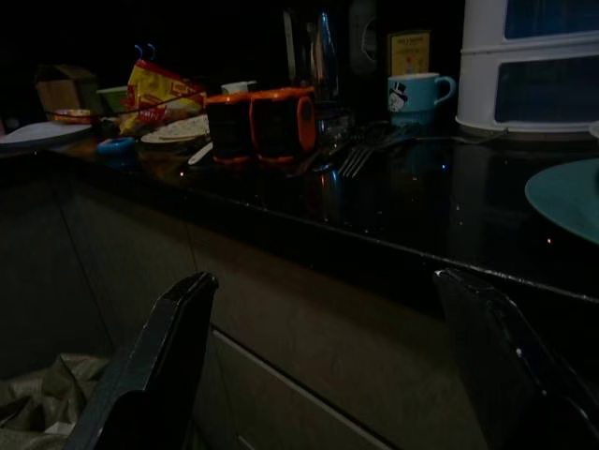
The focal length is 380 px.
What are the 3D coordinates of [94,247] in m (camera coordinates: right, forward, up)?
(-0.477, 0.875, -0.052)

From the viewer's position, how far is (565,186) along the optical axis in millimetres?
296

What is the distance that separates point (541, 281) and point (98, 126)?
109.4 centimetres

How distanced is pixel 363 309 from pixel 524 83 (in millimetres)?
364

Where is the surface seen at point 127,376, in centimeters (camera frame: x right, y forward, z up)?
(-3.0, 6.6, -2.6)

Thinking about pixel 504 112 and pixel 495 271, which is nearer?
pixel 495 271

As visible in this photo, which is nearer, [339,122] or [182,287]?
[182,287]

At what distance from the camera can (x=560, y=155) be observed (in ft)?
1.39

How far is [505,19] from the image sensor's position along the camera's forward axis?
1.524 ft

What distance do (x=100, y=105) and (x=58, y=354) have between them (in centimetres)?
75.5

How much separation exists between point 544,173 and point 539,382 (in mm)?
299

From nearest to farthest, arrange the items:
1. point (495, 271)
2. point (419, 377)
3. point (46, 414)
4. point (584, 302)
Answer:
point (584, 302)
point (495, 271)
point (419, 377)
point (46, 414)

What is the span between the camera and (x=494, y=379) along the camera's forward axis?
76 mm

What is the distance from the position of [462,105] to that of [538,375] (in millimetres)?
566

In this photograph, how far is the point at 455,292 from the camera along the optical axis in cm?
9.6

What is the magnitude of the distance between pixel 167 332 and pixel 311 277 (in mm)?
309

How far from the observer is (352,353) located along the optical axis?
380 millimetres

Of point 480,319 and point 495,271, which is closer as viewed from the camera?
point 480,319

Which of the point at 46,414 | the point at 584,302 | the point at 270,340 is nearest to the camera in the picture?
the point at 584,302

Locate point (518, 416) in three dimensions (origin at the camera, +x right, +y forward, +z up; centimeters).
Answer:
(3.9, 6.8, -3.5)

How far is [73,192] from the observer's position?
85.2cm

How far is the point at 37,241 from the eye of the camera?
2.934 feet

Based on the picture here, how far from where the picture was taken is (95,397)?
6.3cm
